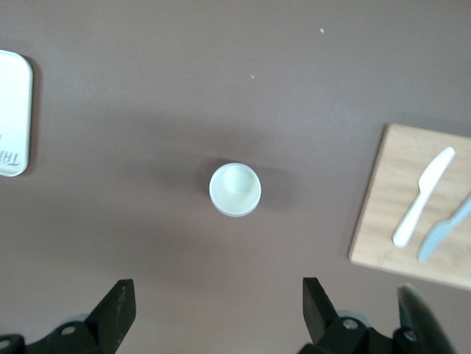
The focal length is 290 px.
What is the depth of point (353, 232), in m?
0.489
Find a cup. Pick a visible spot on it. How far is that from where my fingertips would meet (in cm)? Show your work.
Where the fingertips would meet: at (218, 282), depth ≈ 16.4 cm
Cup: at (234, 184), depth ≈ 48.2 cm
Ahead = object depth − fingertip depth = 48.2 − 16.4 = 31.8 cm
Right of the fingertips ≈ 0.6 cm
Down from the fingertips ≈ -4.9 cm
Distance = √(ahead² + right² + down²) = √(31.8² + 0.6² + (-4.9)²) = 32.2 cm
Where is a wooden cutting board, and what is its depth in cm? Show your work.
Location: (409, 147)
Edges: (409, 275), (441, 132)
Span in pixels = √((441 − 409)² + (275 − 132)²) = 147 px
Physical span ≈ 24.0 cm
Distance = focal length × physical span ÷ span in pixels = 290 × 24.0 ÷ 147 = 47.3 cm
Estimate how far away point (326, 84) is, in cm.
45.2
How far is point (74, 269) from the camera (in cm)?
56.0
